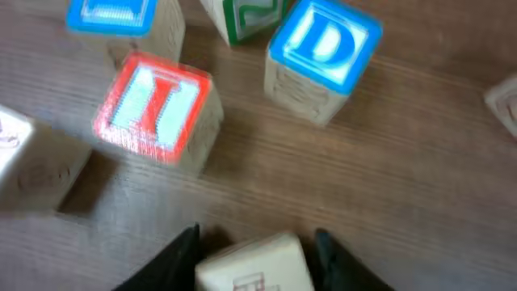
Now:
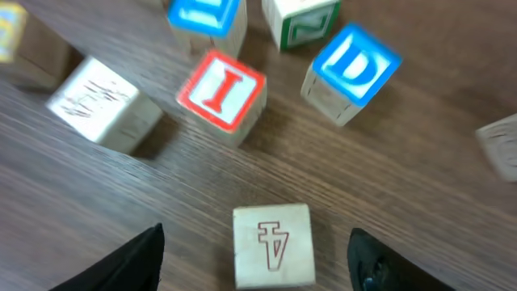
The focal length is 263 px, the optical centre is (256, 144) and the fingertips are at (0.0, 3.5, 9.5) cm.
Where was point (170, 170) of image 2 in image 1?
[112, 226]
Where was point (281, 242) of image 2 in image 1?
out of view
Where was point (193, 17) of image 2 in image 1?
[102, 16]
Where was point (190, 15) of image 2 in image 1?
[95, 14]
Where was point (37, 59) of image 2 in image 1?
out of view
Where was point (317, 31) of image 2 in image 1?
[270, 14]
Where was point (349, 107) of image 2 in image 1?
[330, 99]
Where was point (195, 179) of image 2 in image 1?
[148, 231]
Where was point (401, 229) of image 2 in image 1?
[423, 243]
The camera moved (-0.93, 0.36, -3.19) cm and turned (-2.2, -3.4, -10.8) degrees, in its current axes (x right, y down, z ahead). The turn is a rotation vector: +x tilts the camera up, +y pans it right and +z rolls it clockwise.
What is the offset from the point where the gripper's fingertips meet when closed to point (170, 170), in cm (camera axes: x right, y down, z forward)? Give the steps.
Same point in image 1: (112, 226)
Lens distortion: small
With the camera's turn undone = (112, 226) rotated by (2.2, 3.4, 10.8) degrees = (122, 187)
Disparity in x = 122 - 170 = -48 px
Pixels from centre = 122 - 256 = -134 px
Depth = (focal length * move right - pixels from centre * move ahead) / disparity = (263 * (-0.93) - (-134) * (-3.19)) / (-48) = (-244.59 - 427.46) / (-48) = -672.05 / (-48) = 14.0 cm
Right of the camera = (x - centre x) * depth / focal length = (170 - 256) * 14.0 / 263 = -4.6 cm
Down from the camera = (y - centre y) * depth / focal length = (170 - 144) * 14.0 / 263 = 1.4 cm
Offset = (right, down, depth) - fingertips = (-4.6, 1.4, 14.0) - (0.0, 3.5, 9.5) = (-4.6, -2.1, 4.5) cm
Would the fingertips close on that exact spot? no
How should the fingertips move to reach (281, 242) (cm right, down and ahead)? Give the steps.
Same point in image 1: out of view, so can't triangulate
Depth by eye: about 9.4 cm
Right of the camera = (x - centre x) * depth / focal length = (281 - 256) * 9.4 / 263 = 0.9 cm
Down from the camera = (y - centre y) * depth / focal length = (242 - 144) * 9.4 / 263 = 3.5 cm
Offset = (right, down, depth) - fingertips = (0.9, 3.5, 9.4) - (0.0, 3.5, 9.5) = (0.9, 0.0, -0.1) cm
Would the fingertips close on that exact spot? yes
